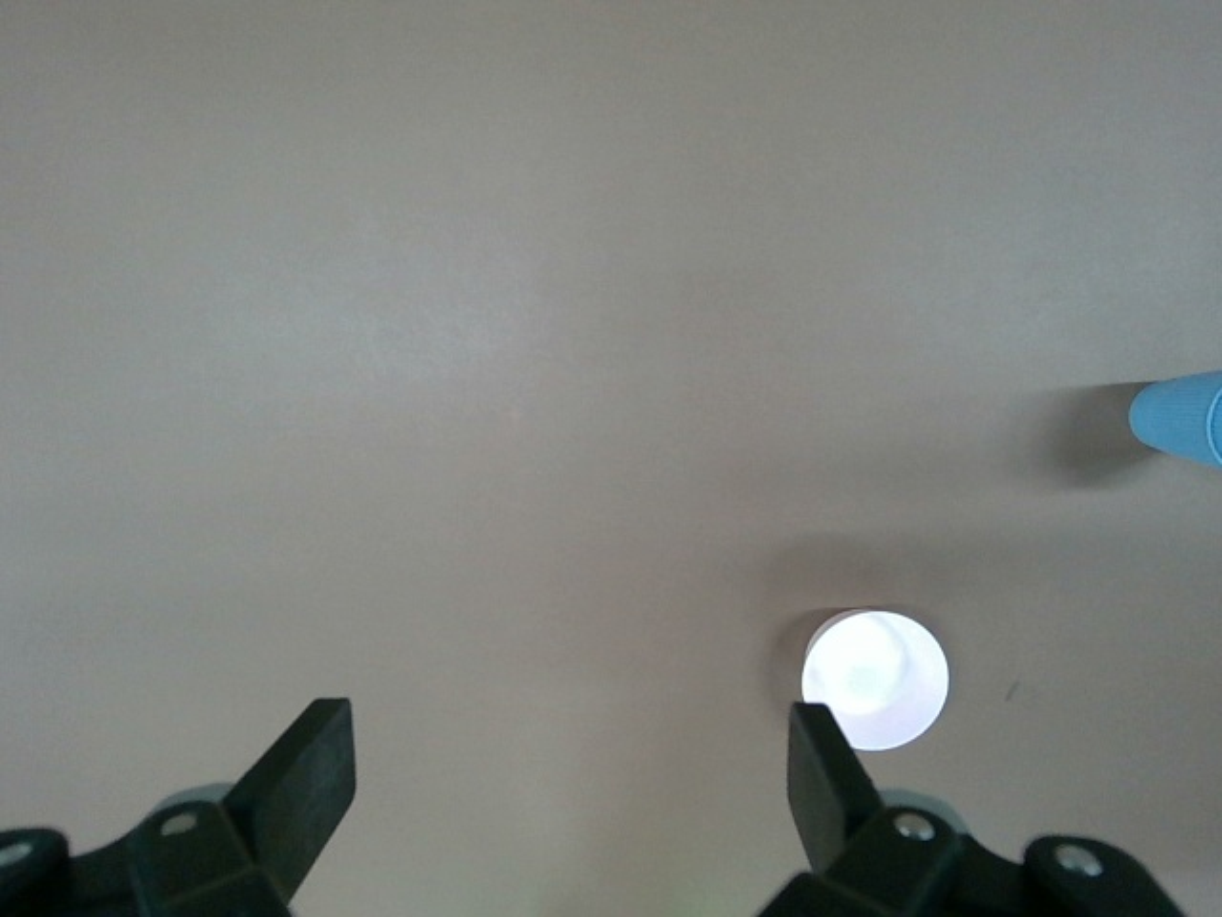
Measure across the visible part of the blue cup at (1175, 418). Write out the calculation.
Real size ≈ 5.8 cm
Edge pixels: (1175, 379), (1175, 453)
Size in the image = 453 − 379 = 74 px
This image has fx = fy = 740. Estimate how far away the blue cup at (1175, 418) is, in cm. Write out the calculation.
Depth = focal length × real size / size in the image = 740 × 5.8 / 74 = 58.0 cm
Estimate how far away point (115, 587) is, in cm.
66.6
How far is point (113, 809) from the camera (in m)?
0.693
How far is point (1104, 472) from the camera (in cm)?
61.2
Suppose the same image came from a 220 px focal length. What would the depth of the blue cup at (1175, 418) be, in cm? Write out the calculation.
Depth = focal length × real size / size in the image = 220 × 5.8 / 74 = 17.2 cm
